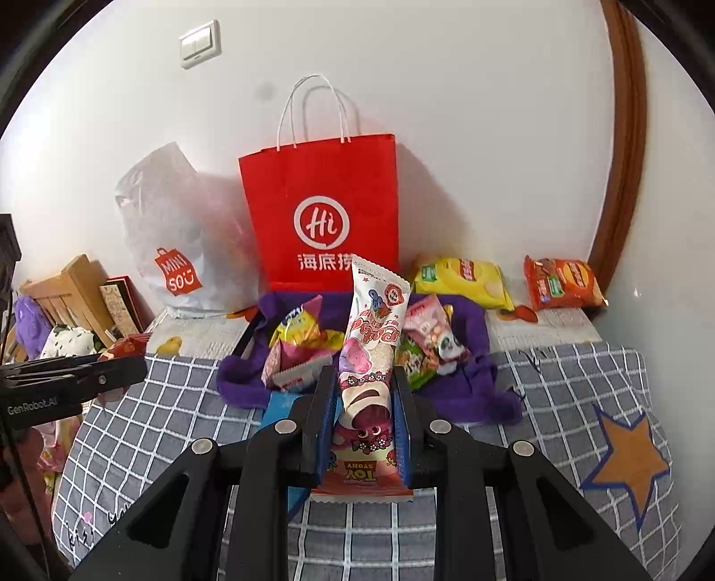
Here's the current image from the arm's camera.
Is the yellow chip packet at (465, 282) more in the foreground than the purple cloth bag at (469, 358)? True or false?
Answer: False.
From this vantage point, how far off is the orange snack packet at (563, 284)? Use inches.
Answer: Depth: 16.9 in.
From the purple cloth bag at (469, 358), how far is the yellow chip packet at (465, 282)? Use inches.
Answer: Just about 6.8 in.
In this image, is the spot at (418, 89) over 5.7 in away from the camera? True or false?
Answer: True.
